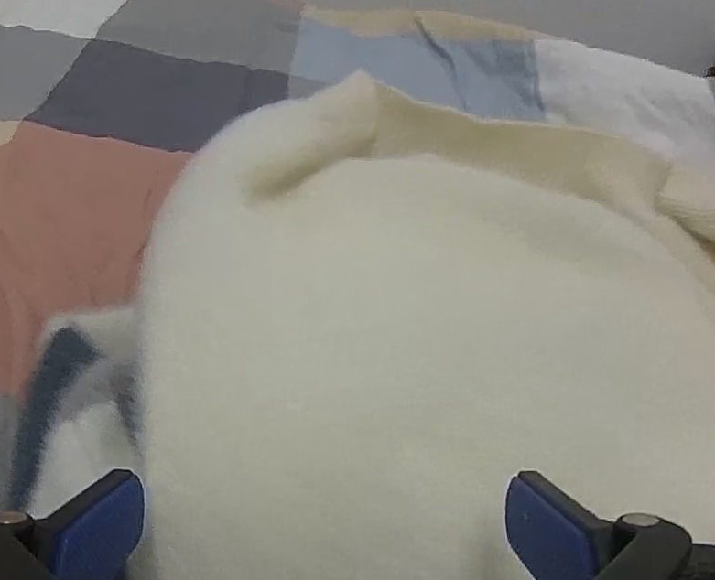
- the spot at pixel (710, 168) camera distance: 0.586 meters
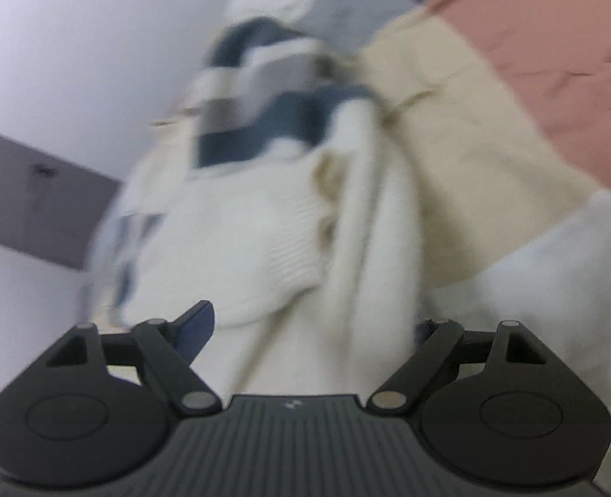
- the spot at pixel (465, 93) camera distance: 0.170 meters
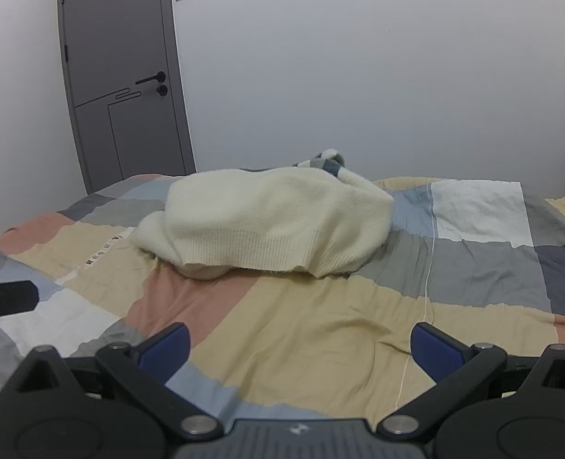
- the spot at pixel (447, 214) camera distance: 0.572 meters
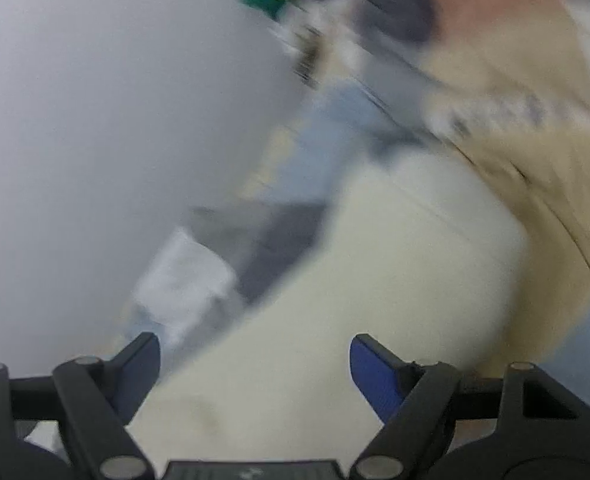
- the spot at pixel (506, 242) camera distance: 0.214 meters
